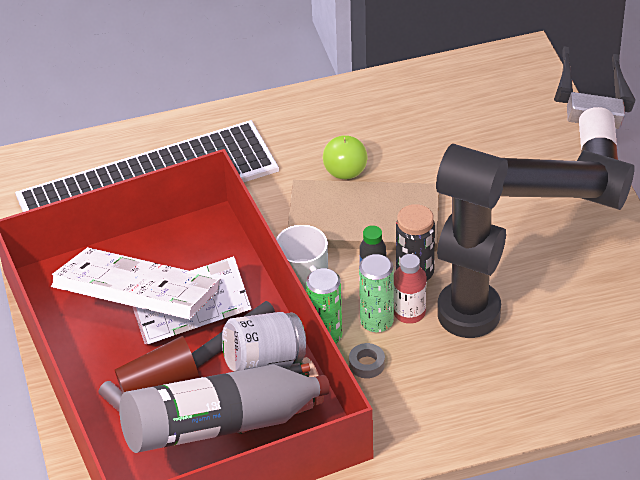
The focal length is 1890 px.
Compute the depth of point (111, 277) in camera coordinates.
9.6 feet

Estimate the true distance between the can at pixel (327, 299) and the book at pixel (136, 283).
1.0 feet

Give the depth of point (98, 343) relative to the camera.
9.9 feet

